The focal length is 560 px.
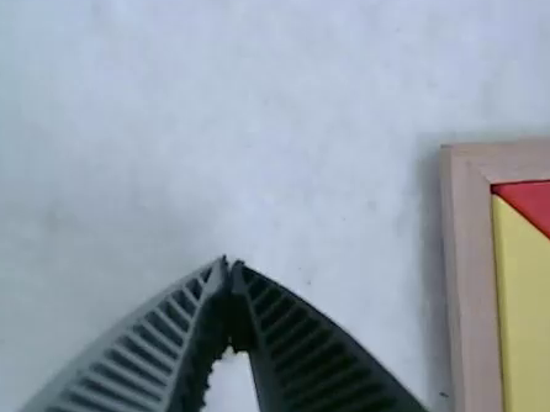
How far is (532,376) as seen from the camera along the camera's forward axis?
0.136 metres

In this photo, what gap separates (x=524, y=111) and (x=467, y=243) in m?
0.034

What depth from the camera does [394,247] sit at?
5.38 inches

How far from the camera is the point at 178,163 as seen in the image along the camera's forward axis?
0.135 m

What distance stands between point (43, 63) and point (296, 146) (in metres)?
0.065

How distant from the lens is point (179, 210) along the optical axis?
0.137 m

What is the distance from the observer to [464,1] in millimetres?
131

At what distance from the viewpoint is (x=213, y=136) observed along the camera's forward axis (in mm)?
135

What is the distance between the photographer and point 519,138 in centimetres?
13.4

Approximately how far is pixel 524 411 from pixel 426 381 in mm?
24

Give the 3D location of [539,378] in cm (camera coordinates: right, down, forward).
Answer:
(6.3, 4.1, 13.6)

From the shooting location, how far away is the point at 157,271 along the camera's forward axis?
0.453ft

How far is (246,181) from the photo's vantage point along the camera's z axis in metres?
0.136

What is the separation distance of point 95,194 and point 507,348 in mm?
106

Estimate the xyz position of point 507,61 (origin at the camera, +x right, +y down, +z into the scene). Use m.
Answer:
(0.055, -0.034, 0.132)

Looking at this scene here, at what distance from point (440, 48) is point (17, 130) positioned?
0.104 metres

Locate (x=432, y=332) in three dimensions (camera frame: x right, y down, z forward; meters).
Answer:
(0.038, 0.031, 0.139)
